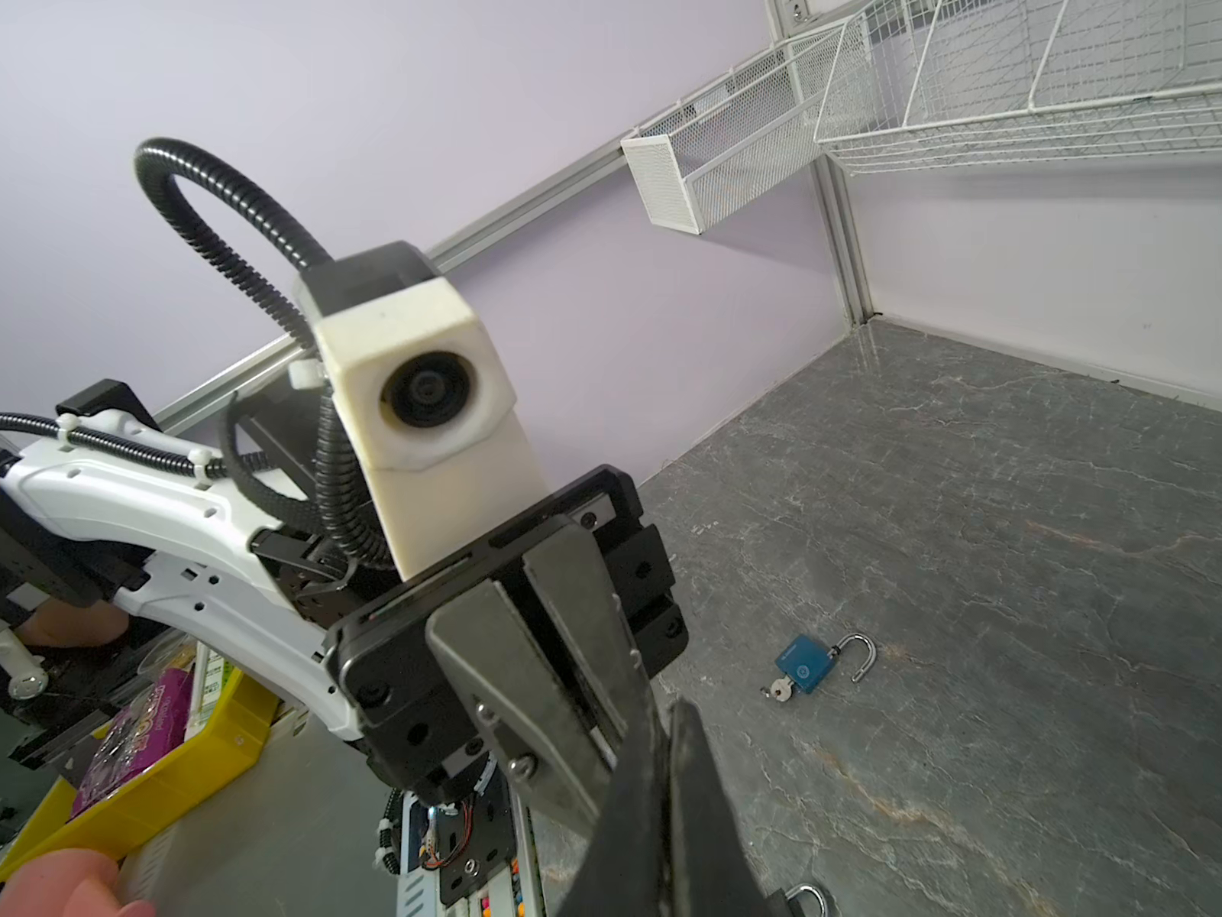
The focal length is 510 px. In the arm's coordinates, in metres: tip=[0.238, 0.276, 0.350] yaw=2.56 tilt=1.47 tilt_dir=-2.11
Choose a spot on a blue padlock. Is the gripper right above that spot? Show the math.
Blue padlock: at (808, 665)
Spot straight below the gripper: (656, 735)
Gap right in the picture ≈ -0.006 m (measured in the arm's xy plane; from this camera angle, the point appears right of the landing spot)
Gap up in the picture ≈ 0.220 m
Picture right, in the arm's axes = (cos(yaw), sin(yaw)) = (cos(2.56), sin(2.56)) = (-0.836, 0.549)
Picture up, in the arm's axes = (-sin(yaw), cos(yaw)) = (-0.549, -0.836)
Move = gap right * picture right + gap up * picture up = -0.006 * (-0.836, 0.549) + 0.220 * (-0.549, -0.836) = (-0.116, -0.187) m
New position = tip + move = (0.238, 0.276) + (-0.116, -0.187) = (0.122, 0.089) m
Length of the move = sqrt((-0.116)^2 + (-0.187)^2) = 0.220 m
Lined up (within 0.02 m)? 0.220 >= 0.02, so no
